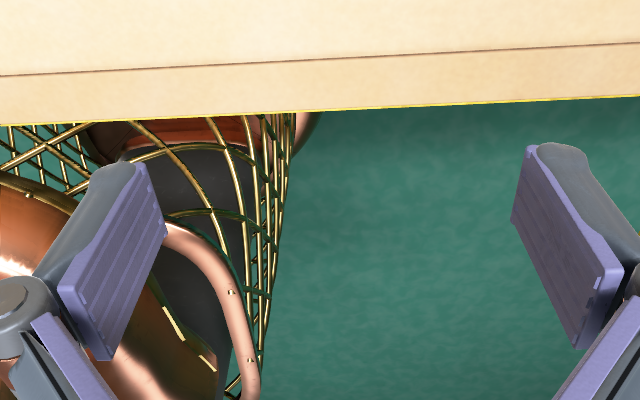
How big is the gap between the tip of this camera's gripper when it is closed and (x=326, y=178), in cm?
115.3

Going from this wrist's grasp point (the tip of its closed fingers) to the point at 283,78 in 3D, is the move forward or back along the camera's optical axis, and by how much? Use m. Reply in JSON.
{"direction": "forward", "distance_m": 0.211}

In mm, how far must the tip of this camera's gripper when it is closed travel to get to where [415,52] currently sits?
232

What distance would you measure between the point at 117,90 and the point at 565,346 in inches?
69.03

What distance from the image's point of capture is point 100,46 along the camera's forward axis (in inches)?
13.37

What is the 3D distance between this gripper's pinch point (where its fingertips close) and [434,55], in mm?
232

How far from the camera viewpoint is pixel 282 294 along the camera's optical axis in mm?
1563

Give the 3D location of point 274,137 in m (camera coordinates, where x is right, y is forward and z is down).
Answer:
(-0.066, 0.736, -0.091)

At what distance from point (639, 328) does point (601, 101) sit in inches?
48.69

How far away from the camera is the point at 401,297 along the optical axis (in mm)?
1562

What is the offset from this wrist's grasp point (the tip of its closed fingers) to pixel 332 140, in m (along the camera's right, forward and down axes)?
(0.026, 1.082, -0.141)

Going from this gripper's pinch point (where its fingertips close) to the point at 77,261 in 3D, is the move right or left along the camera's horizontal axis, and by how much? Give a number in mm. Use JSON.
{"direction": "left", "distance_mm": 53}

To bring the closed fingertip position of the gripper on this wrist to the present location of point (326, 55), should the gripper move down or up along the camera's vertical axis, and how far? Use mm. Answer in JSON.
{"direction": "up", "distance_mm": 95}

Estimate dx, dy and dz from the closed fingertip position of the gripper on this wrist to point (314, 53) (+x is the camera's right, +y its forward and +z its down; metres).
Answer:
(-0.007, 0.204, -0.096)

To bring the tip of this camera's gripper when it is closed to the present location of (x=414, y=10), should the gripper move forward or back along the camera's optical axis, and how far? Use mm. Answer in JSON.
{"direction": "forward", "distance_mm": 185}

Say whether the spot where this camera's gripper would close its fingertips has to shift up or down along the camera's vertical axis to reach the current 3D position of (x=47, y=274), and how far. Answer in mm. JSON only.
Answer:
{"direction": "down", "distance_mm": 18}

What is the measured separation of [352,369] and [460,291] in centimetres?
52.3

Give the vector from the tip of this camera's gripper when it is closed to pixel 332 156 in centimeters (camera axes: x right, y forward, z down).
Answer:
(2.7, 111.1, -10.5)

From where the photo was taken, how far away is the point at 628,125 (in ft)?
3.870

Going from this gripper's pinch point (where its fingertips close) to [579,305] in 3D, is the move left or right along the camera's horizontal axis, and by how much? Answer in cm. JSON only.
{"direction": "right", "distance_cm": 4.9}
